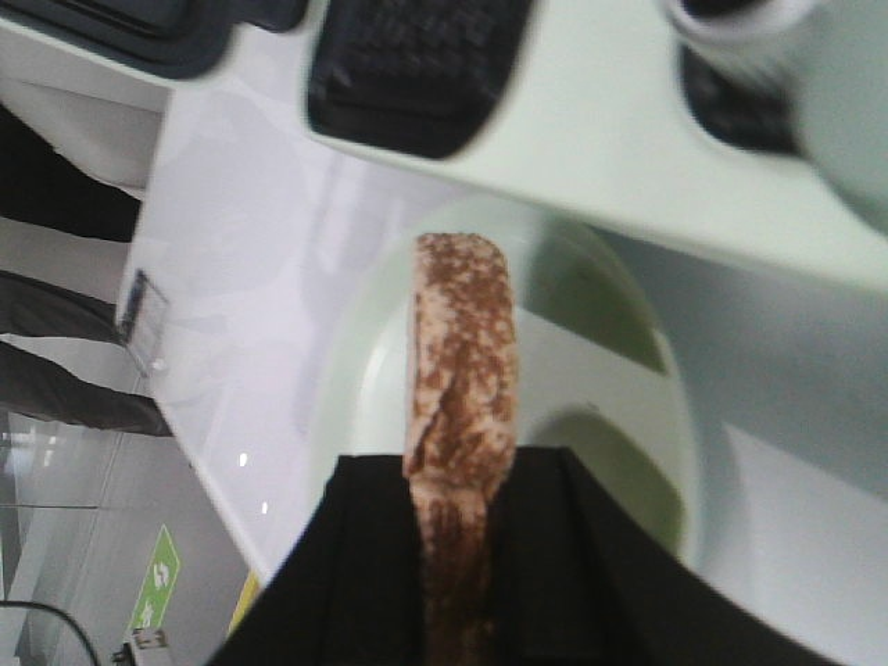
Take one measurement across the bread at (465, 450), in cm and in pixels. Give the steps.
Physical size: about 1.4 cm
Edge pixels: (407, 448), (514, 452)
Size in the image = sqrt((514 - 407)^2 + (452 - 448)^2) = 107 px
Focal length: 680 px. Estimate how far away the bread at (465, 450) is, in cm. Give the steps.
Depth = focal length * physical size / size in the image = 680 * 1.4 / 107 = 8.9 cm
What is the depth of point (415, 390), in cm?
9.4
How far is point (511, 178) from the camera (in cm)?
17.1
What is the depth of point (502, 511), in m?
0.094
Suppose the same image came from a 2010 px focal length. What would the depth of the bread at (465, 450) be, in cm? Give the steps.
Depth = focal length * physical size / size in the image = 2010 * 1.4 / 107 = 26.3 cm
